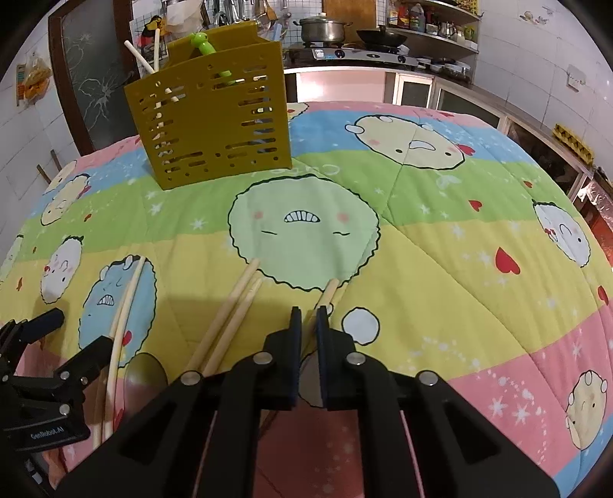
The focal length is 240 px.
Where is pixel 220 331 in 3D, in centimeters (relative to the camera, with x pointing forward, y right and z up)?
(12.5, -5.0, -4.6)

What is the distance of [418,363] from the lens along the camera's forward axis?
10.6 cm

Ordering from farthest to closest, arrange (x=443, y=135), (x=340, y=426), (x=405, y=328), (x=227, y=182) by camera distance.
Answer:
1. (x=443, y=135)
2. (x=227, y=182)
3. (x=405, y=328)
4. (x=340, y=426)

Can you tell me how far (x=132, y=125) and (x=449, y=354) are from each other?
1.816 m

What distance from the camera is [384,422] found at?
48 millimetres

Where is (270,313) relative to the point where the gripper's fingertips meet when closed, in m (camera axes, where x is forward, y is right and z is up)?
(0.002, -0.022, 0.001)

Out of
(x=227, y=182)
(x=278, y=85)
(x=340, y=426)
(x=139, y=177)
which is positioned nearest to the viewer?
(x=340, y=426)

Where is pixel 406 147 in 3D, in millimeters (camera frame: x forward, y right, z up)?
(240, 116, 122)

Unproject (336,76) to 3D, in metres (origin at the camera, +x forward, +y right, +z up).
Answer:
(0.933, 0.145, 0.874)

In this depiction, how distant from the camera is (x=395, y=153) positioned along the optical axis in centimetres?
23.1

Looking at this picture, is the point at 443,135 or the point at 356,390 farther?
the point at 443,135

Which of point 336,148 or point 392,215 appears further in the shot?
point 336,148

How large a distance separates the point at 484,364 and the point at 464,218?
119 mm

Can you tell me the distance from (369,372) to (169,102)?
0.243 m

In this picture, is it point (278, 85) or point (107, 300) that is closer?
point (107, 300)

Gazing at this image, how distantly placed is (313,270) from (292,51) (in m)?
1.453

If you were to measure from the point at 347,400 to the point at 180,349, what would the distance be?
103 mm

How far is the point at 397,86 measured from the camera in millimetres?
1027

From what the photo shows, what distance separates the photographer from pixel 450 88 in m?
0.954

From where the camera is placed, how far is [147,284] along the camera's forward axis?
5.64 inches

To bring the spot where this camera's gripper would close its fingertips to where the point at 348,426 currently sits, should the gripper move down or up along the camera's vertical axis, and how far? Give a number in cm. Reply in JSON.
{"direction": "down", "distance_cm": 4.8}

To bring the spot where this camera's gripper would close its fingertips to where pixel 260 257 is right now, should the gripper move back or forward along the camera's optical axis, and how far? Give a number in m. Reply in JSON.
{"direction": "forward", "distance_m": 0.025}

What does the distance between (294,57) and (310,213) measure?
1.352 metres

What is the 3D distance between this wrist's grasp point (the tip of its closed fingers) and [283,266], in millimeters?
38

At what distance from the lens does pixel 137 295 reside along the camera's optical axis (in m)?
0.137

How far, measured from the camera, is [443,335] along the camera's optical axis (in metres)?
0.113

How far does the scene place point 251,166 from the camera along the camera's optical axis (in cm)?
22.4
